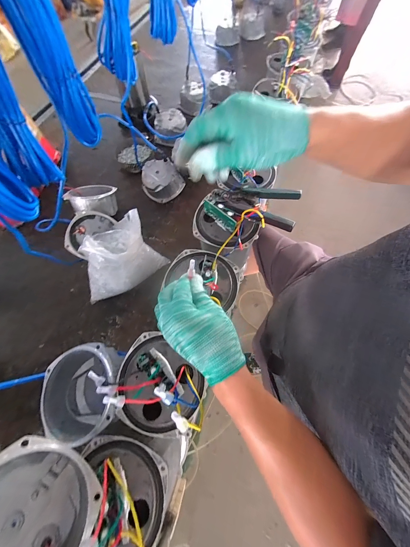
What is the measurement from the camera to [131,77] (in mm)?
512

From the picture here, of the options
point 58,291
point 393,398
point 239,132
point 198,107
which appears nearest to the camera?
point 393,398

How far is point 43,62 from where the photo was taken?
0.33 metres

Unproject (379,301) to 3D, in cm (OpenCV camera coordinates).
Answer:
(18.3, 2.8, 22.1)

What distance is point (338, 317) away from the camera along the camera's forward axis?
0.914 ft

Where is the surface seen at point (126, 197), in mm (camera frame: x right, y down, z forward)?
(-277, -272, 756)

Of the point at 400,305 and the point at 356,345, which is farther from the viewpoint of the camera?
the point at 356,345

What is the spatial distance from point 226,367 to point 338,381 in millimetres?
123

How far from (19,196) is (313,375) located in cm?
52.3

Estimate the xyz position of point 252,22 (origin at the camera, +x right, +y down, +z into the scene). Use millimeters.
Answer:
(261, -1369, 1074)

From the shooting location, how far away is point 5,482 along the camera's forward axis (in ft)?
0.91

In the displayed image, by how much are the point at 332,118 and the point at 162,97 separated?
3.484 ft

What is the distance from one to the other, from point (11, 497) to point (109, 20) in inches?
31.19

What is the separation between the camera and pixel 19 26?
29.4 centimetres

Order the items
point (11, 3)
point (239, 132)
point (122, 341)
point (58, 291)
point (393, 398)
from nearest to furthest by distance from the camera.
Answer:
point (393, 398) < point (239, 132) < point (11, 3) < point (122, 341) < point (58, 291)

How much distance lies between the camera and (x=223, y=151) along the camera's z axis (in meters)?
0.23

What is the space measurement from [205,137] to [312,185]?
593mm

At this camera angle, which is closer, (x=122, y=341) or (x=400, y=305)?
(x=400, y=305)

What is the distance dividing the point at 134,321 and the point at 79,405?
8.95 inches

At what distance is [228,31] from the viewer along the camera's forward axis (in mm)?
1072

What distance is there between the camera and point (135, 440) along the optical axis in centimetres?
32.5

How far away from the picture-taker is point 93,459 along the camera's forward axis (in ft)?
1.01

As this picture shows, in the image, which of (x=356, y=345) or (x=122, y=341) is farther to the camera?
(x=122, y=341)
